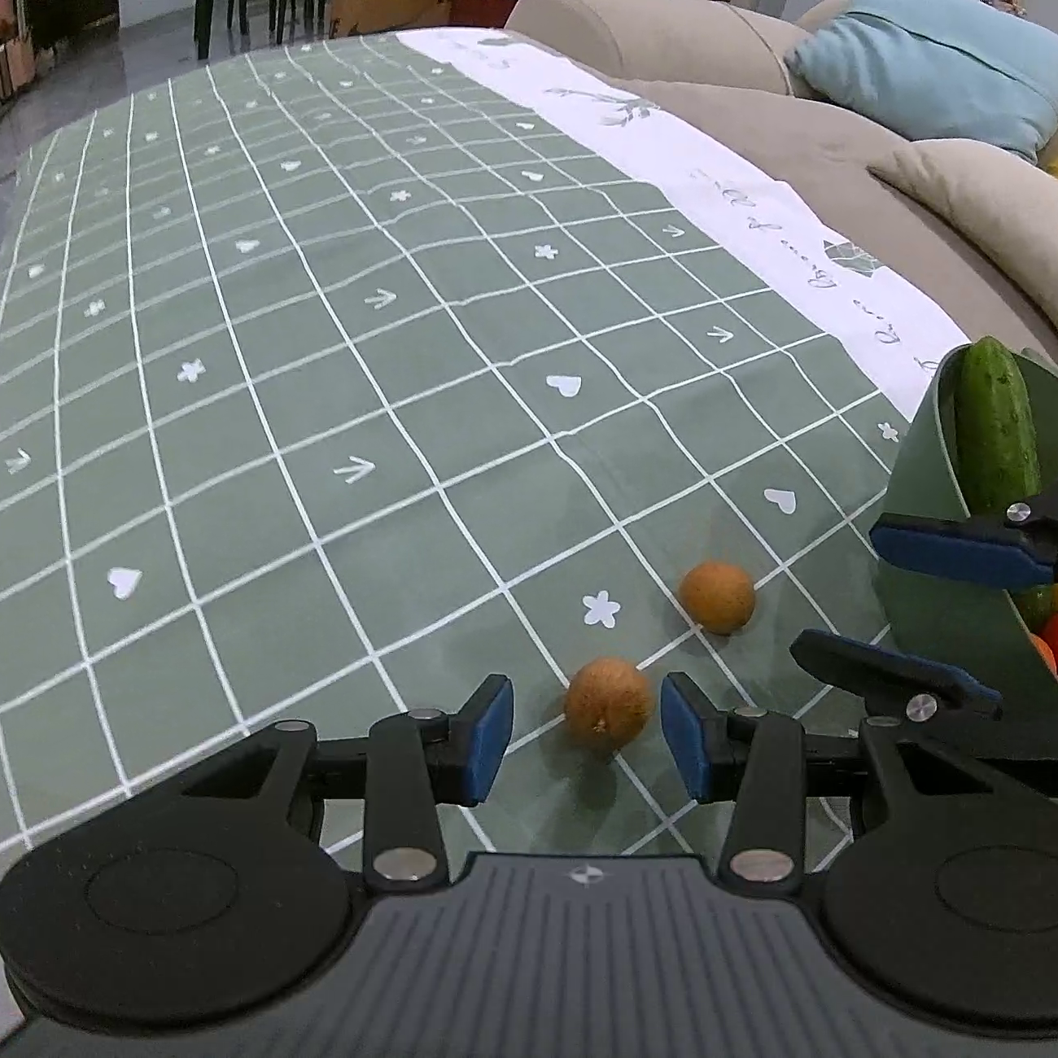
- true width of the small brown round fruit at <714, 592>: 1.0 inches
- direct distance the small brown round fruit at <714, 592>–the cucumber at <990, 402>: 5.4 inches
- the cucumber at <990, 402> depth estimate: 7.8 inches
